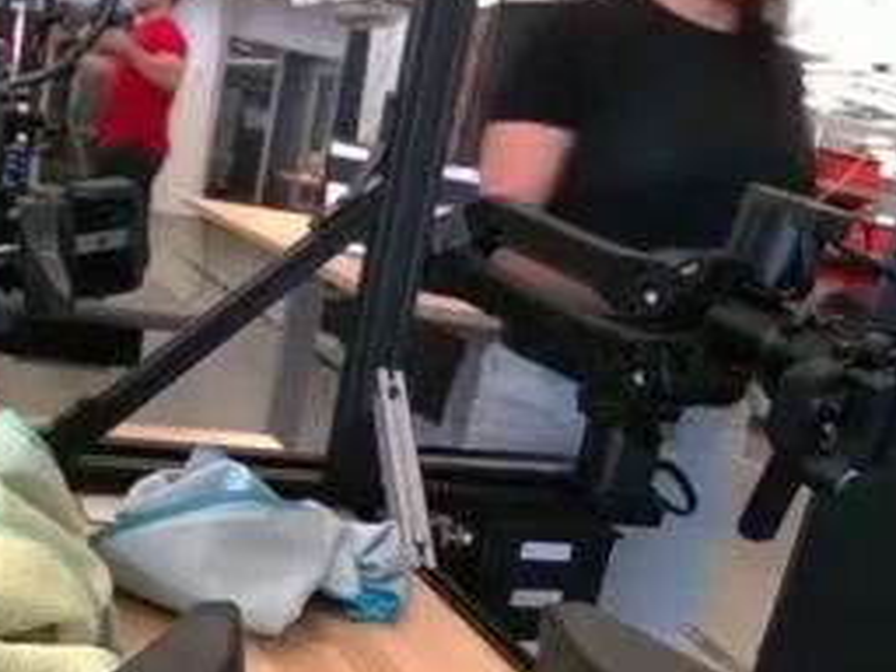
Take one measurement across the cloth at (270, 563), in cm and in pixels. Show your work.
Physical size ≈ 17.1 cm
Opposite edges: (123, 500), (396, 617)
Size in pixels = √((396 - 123)² + (617 - 500)²) = 297 px
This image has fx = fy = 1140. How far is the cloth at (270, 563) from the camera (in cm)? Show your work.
Depth = focal length × physical size / size in pixels = 1140 × 17.1 / 297 = 65.6 cm
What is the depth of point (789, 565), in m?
2.810
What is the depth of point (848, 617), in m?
2.625
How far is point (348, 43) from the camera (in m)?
4.853
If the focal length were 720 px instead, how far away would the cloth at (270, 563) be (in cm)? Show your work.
Depth = focal length × physical size / size in pixels = 720 × 17.1 / 297 = 41.5 cm
